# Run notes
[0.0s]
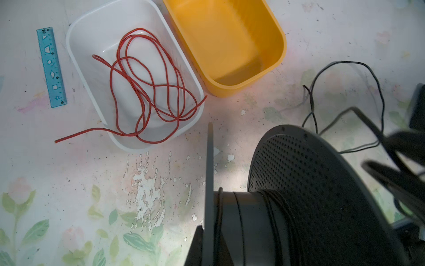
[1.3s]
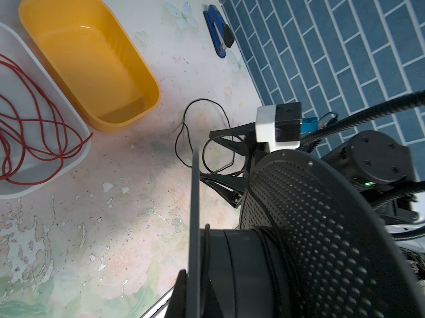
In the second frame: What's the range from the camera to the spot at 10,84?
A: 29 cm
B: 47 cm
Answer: A
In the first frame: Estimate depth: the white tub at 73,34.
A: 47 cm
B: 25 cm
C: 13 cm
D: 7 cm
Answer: B
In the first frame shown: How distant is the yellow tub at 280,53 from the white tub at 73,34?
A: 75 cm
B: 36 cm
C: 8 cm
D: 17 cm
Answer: B
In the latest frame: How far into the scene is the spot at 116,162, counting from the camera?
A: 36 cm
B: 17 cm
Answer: A
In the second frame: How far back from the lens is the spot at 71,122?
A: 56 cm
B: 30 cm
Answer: B
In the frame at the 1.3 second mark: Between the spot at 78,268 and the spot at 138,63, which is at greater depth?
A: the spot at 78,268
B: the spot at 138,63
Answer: B
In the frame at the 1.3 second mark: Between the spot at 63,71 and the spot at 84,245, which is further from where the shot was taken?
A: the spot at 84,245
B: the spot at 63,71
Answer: B
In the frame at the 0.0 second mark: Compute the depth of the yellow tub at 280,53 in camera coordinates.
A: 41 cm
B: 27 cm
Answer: B
